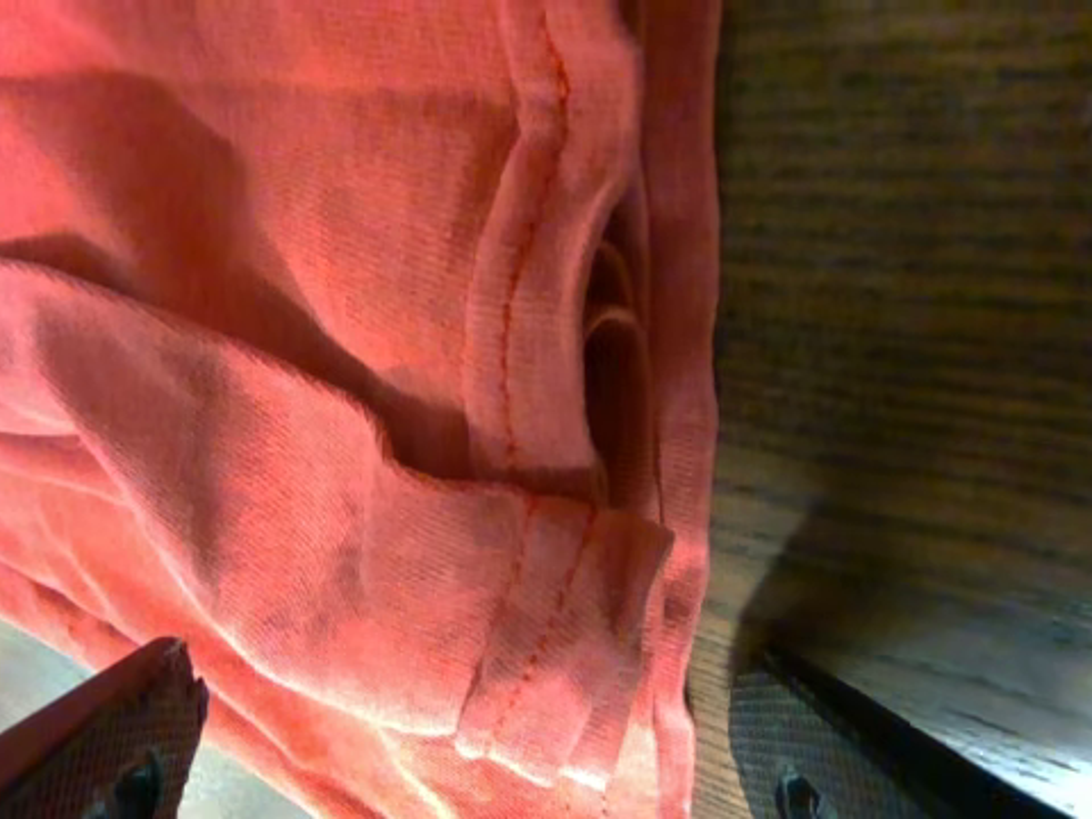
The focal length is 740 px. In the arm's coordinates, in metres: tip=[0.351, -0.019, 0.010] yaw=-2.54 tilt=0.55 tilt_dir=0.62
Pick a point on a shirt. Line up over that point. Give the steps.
Shirt: at (203, 342)
Spot straight below the gripper: (464, 678)
Offset right in the image: about -0.044 m
Offset up in the image: about 0.036 m
Image right, in the arm's axes = (cos(yaw), sin(yaw)) = (cos(-2.54), sin(-2.54)) = (-0.824, -0.566)
Image up, in the arm's axes = (-sin(yaw), cos(yaw)) = (0.566, -0.824)
Move = offset right * image right + offset up * image up = -0.044 * (-0.824, -0.566) + 0.036 * (0.566, -0.824) = (0.057, -0.005) m
Goal = tip + move = (0.351, -0.019) + (0.057, -0.005) = (0.408, -0.024) m
Distance to move = sqrt(0.057^2 + (-0.005)^2) = 0.057 m
Lined up to begin with (within 0.02 m)? 0.057 >= 0.02, so no
